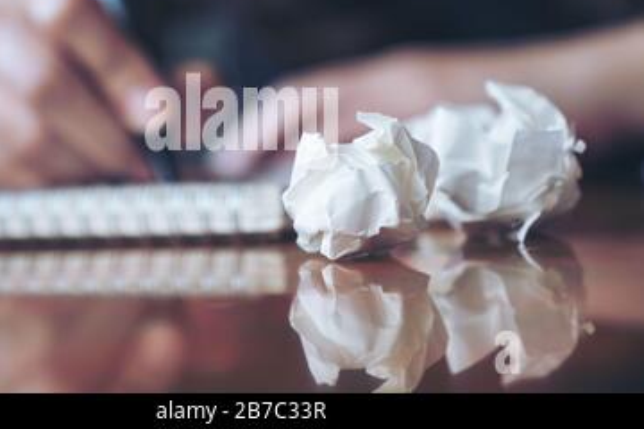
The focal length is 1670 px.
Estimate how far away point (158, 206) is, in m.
0.604
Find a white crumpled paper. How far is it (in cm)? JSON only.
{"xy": [501, 159], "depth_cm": 57.3}
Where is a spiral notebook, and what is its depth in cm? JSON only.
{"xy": [129, 211], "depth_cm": 60.9}
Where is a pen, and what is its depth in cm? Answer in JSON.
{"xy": [113, 4], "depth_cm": 82.2}
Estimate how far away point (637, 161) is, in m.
0.984
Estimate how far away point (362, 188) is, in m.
0.541
